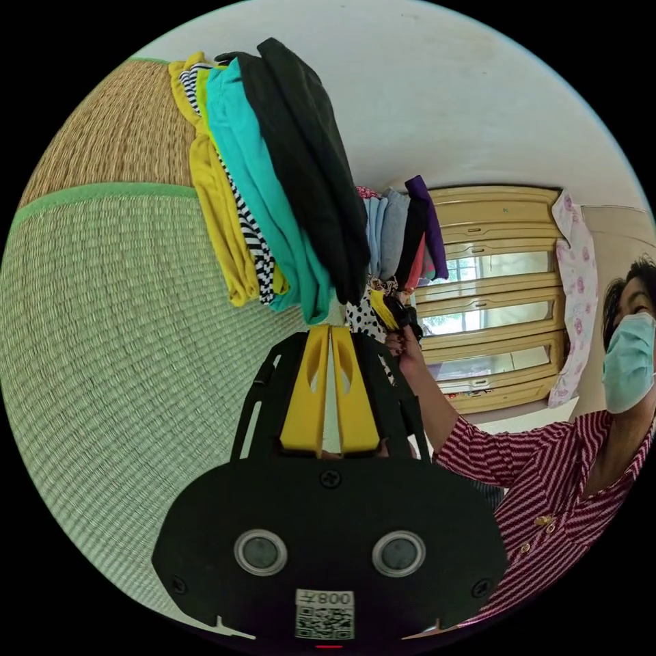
The distance from the camera to the surface at <282, 463> comes out to five centimetres.
The surface at <302, 469> lies at roughly five centimetres from the camera.
From the lens, the surface at <288, 468> is about five centimetres away.
The distance from the camera to the surface at <282, 493> is four centimetres.
